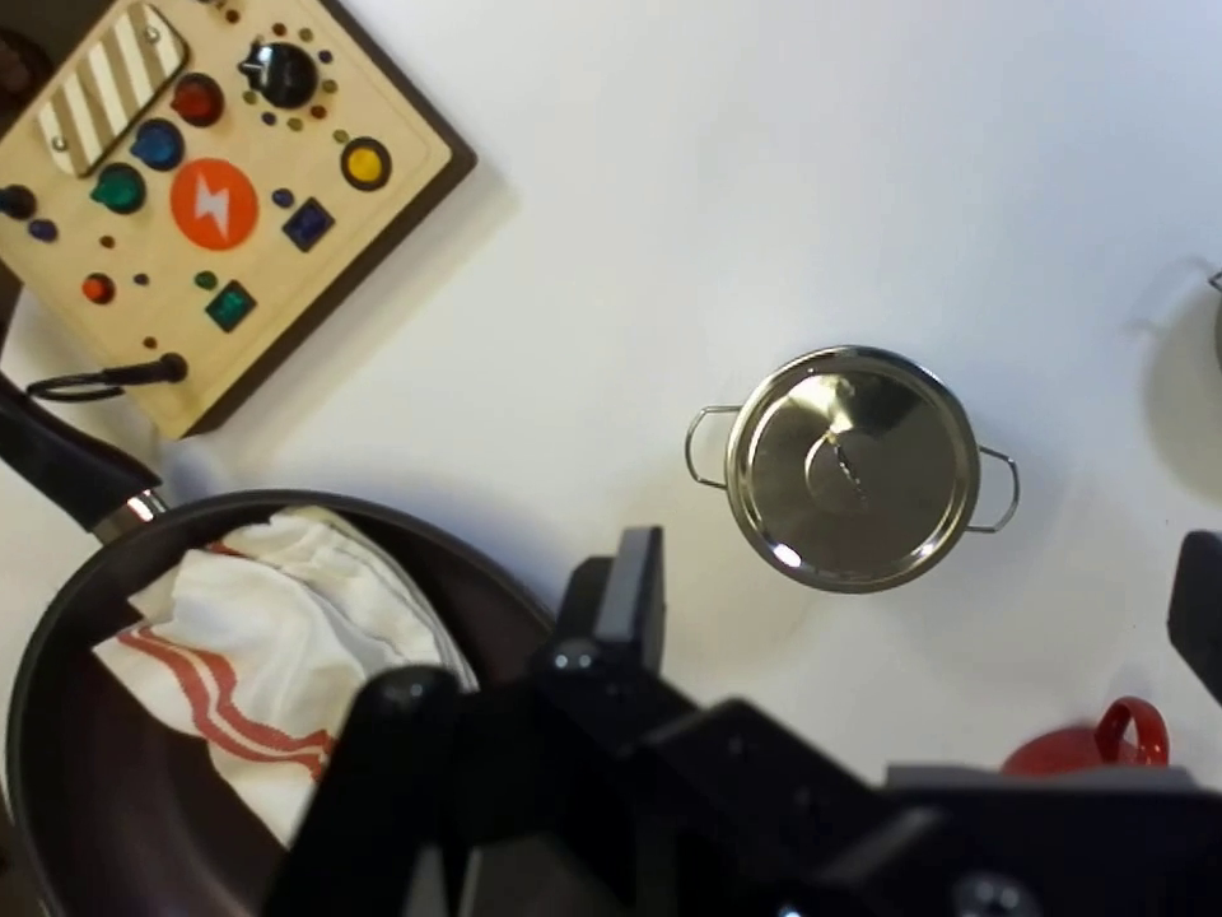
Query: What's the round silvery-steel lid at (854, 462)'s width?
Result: The round silvery-steel lid at (854, 462): about 3.8 in.
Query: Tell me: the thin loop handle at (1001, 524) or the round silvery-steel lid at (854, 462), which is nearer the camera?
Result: Pretty sure it's the round silvery-steel lid.
